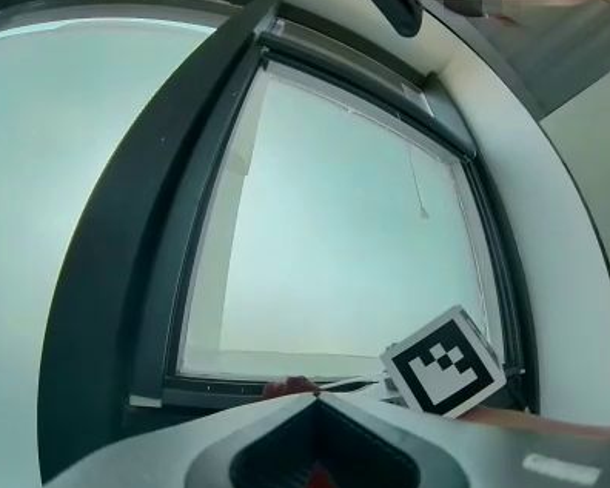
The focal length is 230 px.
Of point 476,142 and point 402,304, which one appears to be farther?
point 476,142

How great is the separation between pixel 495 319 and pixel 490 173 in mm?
559

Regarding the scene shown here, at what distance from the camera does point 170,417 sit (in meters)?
0.176

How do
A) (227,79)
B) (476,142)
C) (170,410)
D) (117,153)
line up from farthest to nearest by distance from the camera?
(476,142) → (227,79) → (117,153) → (170,410)

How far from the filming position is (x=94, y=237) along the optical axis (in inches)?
7.53

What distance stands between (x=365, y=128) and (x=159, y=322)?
73.6 cm

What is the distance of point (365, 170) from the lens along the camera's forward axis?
23.36 inches

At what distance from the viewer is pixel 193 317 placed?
11.72 inches

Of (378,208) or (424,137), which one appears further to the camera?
(424,137)

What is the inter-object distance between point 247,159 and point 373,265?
0.332m

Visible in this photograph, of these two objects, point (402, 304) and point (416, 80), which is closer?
point (402, 304)

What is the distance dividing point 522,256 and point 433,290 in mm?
402

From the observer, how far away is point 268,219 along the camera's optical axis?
1.367 feet

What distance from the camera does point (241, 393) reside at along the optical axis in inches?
8.84

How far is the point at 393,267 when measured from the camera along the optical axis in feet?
1.595

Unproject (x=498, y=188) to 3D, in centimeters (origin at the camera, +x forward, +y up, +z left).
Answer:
(72.0, 22.9, -70.7)

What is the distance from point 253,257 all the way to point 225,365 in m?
0.172

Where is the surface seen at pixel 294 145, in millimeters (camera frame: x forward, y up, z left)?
(529, 228, 23)

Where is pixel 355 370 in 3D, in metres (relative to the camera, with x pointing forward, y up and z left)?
(0.350, -0.211, -0.085)

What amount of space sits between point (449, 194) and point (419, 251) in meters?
0.361

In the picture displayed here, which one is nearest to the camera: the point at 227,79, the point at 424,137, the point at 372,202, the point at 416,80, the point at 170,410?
the point at 170,410

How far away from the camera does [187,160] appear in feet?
0.987

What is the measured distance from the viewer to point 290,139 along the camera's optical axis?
1.749 ft
